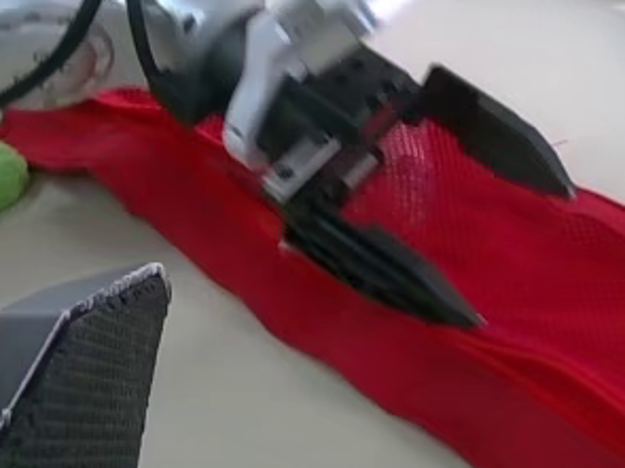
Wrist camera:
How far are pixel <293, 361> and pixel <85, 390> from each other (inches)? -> 9.9 inches
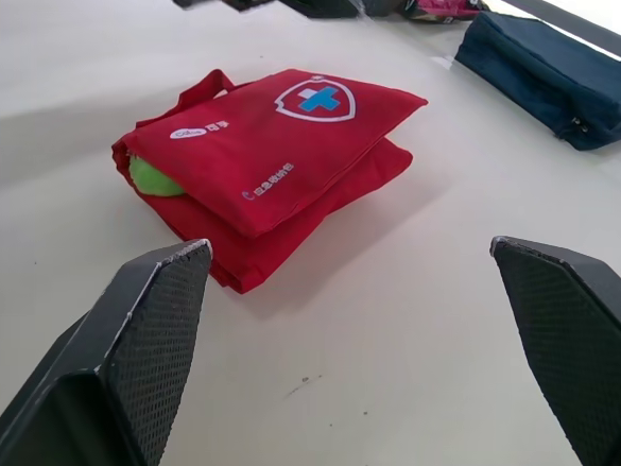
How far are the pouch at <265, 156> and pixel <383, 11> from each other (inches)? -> 16.4 inches
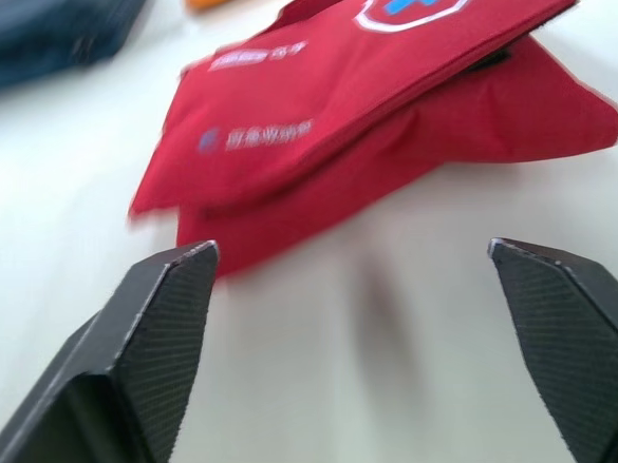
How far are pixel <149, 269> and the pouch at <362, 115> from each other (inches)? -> 3.5 inches
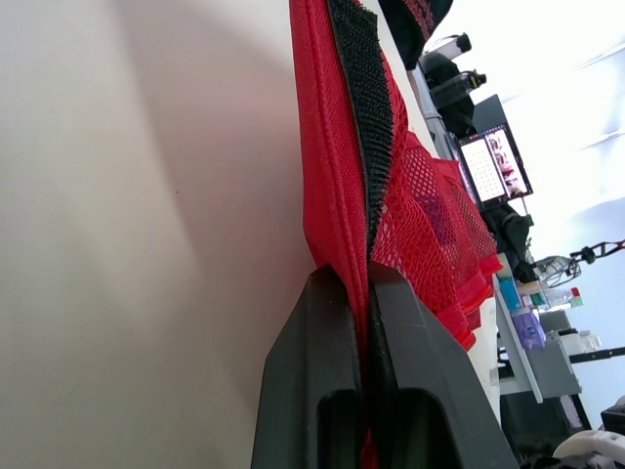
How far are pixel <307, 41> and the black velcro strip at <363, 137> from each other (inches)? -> 1.0 inches
